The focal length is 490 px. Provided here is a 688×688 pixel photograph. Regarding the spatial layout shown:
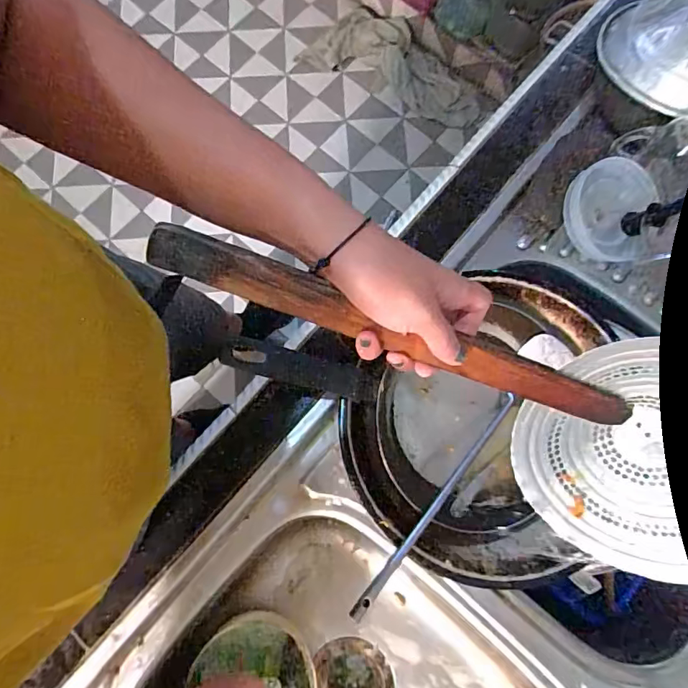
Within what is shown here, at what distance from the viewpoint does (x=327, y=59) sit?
1.636 meters

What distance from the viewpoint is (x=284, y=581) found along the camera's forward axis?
2.100ft

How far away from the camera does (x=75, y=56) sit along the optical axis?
9.93 inches

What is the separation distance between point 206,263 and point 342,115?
151.5 cm

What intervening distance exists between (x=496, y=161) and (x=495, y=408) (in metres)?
0.305

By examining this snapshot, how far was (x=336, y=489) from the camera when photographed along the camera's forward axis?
532mm

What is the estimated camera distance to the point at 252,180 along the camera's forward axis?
287 mm

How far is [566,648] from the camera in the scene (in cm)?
49.6

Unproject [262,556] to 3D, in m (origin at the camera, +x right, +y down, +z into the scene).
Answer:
(-0.106, 0.276, 0.638)

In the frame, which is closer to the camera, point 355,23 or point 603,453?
point 603,453

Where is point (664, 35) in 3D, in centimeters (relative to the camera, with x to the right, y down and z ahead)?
(37.6, -36.1, 57.8)

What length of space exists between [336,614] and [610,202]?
24.08 inches

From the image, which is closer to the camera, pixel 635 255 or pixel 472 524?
pixel 472 524

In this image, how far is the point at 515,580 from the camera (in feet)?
1.564

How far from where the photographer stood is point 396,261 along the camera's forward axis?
295 millimetres

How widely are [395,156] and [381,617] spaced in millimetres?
1338

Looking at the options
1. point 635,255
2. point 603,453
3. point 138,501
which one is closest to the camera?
point 138,501

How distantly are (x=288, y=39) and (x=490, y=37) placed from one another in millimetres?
678

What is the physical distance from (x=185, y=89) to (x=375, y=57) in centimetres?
159.4

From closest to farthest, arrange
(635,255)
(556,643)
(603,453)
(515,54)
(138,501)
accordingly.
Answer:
(138,501) < (603,453) < (556,643) < (635,255) < (515,54)

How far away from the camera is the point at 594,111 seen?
0.613m

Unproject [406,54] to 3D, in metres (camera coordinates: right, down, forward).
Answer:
(0.205, -0.942, 1.607)

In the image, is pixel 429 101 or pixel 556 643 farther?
pixel 429 101
